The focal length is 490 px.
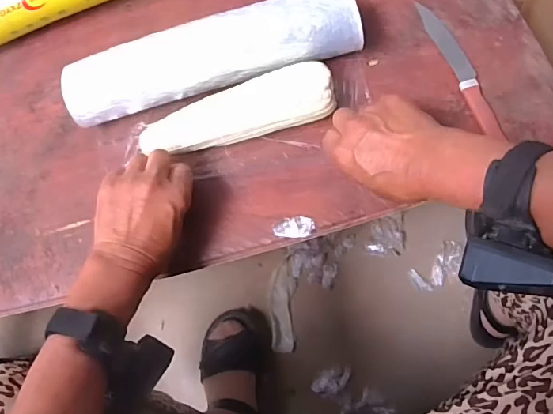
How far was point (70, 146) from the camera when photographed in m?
0.50

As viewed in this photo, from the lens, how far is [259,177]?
45.8 centimetres

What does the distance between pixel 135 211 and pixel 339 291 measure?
39.6cm

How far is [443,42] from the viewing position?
1.539 ft

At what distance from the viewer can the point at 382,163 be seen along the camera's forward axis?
36.0cm

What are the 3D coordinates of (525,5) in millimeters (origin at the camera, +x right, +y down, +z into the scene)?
(407, -320, 665)

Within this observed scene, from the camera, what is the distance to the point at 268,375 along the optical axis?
686 mm

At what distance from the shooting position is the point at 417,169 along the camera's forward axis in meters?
0.34

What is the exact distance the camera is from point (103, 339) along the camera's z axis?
320 mm

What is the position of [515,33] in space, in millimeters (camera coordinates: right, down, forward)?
(265, -188, 465)

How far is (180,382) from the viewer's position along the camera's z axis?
0.68 metres

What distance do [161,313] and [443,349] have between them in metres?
0.43

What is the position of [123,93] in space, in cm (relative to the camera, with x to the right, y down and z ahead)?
(-15.2, -11.2, 45.8)

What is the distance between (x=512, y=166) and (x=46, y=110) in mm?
486

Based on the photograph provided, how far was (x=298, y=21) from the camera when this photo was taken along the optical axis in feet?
1.42

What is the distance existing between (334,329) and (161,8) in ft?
1.61
